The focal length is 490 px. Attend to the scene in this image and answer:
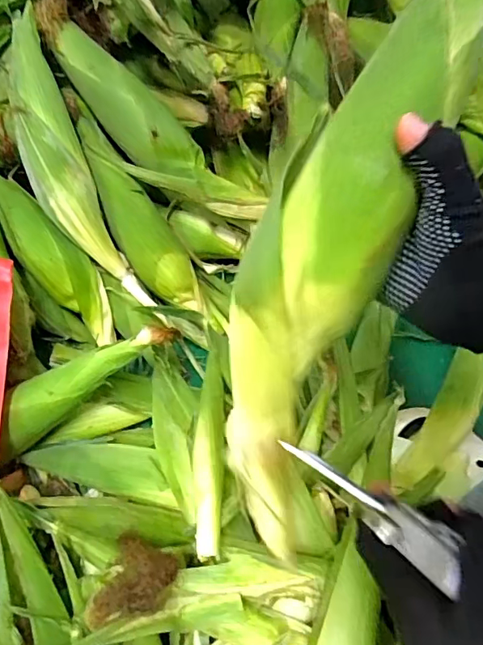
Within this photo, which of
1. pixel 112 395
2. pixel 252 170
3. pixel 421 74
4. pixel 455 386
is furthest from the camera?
pixel 252 170

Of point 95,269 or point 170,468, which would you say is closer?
point 170,468

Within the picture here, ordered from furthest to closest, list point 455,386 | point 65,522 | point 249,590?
1. point 455,386
2. point 65,522
3. point 249,590

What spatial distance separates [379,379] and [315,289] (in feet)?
0.885

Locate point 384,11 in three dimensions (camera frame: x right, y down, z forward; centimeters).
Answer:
(17.3, -38.5, 62.3)

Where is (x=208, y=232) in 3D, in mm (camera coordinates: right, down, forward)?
(-44, -112, 606)

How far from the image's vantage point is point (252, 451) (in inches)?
12.06

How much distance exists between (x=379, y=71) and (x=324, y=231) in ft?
0.289

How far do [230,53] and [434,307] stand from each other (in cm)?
42.9

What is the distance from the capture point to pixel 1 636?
14.03 inches

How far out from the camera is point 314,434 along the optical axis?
1.477 ft

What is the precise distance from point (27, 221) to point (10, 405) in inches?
7.92

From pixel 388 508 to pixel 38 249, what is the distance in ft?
1.383

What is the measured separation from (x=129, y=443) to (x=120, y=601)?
0.603ft

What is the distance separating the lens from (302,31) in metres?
0.530

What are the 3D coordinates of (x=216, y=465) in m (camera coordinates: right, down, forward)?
(-0.023, 0.116, 0.407)

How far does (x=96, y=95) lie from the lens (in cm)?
51.7

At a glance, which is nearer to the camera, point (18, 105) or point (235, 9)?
point (18, 105)

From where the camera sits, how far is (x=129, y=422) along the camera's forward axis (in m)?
0.519

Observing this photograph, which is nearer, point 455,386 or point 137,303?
point 455,386

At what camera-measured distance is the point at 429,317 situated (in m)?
0.301

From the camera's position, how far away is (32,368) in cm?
52.3

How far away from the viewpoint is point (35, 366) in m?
0.525
